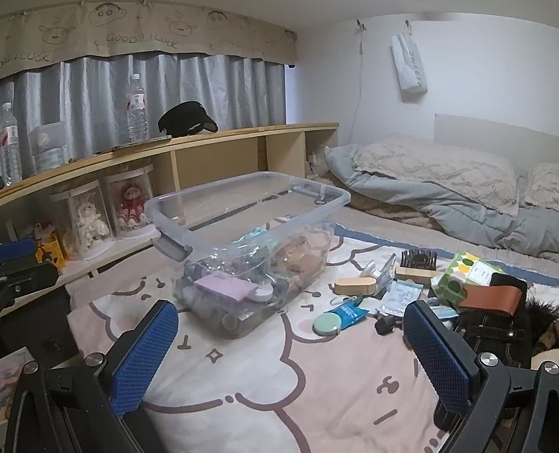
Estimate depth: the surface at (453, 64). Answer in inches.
35.6 in.

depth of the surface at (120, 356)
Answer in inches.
2.7 in.

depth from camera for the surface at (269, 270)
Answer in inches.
19.6 in.

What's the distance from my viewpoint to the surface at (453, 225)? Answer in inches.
29.6 in.

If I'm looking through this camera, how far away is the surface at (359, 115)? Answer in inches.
53.1 in.

